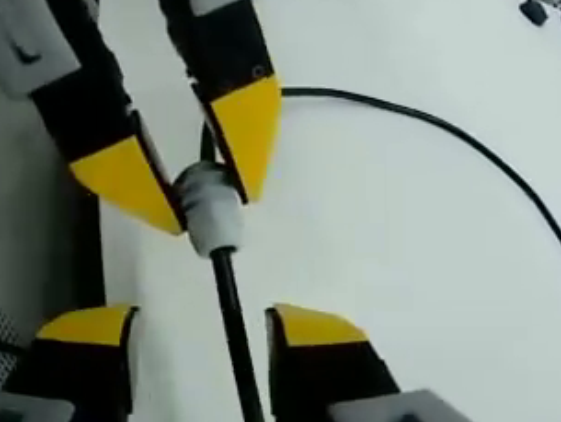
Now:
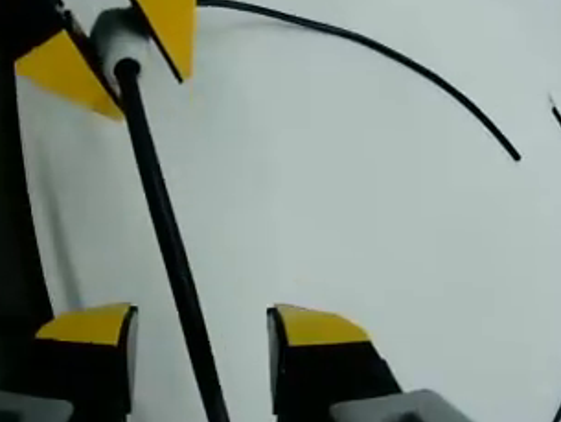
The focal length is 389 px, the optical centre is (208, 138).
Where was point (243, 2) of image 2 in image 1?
[318, 87]
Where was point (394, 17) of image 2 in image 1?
[458, 101]
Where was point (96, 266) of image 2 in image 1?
[160, 324]
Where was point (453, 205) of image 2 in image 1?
[497, 291]
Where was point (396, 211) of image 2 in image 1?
[445, 294]
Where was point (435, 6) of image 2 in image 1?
[496, 89]
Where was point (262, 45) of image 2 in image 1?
[335, 124]
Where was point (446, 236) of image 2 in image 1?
[487, 321]
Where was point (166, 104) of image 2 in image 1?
hidden
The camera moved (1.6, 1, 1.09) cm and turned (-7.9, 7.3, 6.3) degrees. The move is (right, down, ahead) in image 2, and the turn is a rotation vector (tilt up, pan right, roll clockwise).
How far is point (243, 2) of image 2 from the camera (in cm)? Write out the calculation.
Match in image 1: (318, 87)
Lens distortion: too large to triangulate
Depth ≈ 29.2 cm
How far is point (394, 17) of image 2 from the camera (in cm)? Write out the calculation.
Match in image 1: (458, 101)
Lens distortion: too large to triangulate
Depth ≈ 33.9 cm
